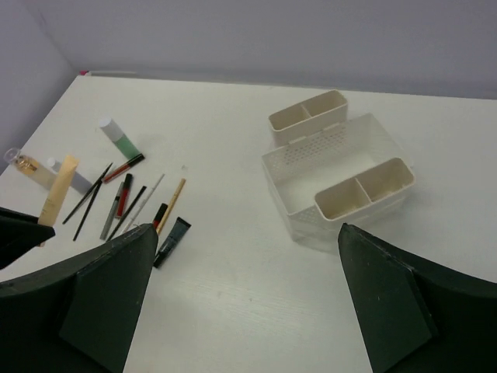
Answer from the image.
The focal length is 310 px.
1. Determine if the white compartment box at x=303, y=120 is positioned left of the end effector. (Y/N)
N
2. The white compartment box at x=303, y=120: how far in front of the fingers, along the direction the hand points, in centimeters?
Around 33.3 cm to go.
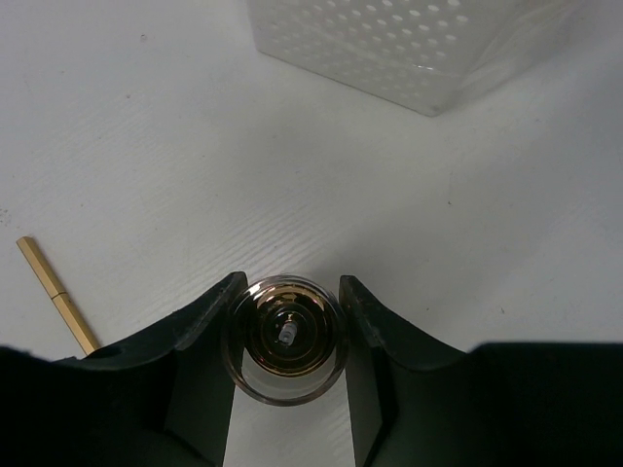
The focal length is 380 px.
3. Determine if the tan pencil is positioned left of the end effector. (Y/N)
Y
4. The tan pencil: how far in front of the fingers, along the direction the hand points, in centimeters?
Around 5.1 cm to go.
